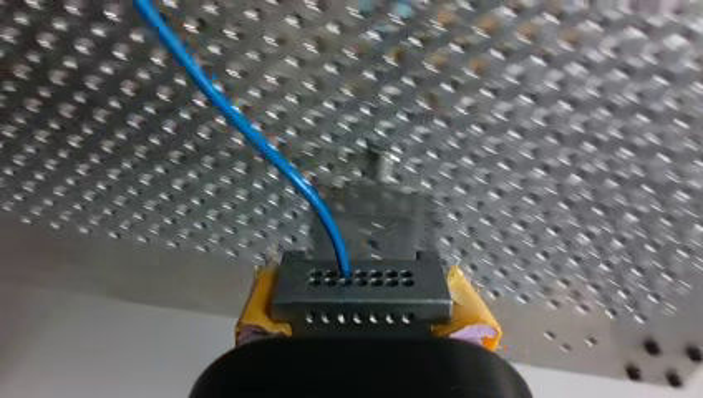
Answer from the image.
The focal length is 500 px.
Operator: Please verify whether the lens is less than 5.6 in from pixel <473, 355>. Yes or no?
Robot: Yes.
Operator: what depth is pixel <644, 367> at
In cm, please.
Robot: Approximately 36.9 cm.
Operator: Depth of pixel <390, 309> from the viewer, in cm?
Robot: That's 11.3 cm.
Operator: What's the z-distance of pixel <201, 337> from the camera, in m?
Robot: About 0.401 m from the camera.
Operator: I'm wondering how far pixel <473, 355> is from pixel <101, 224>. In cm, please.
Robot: 32.1 cm
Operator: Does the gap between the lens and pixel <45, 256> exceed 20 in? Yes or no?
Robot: No.
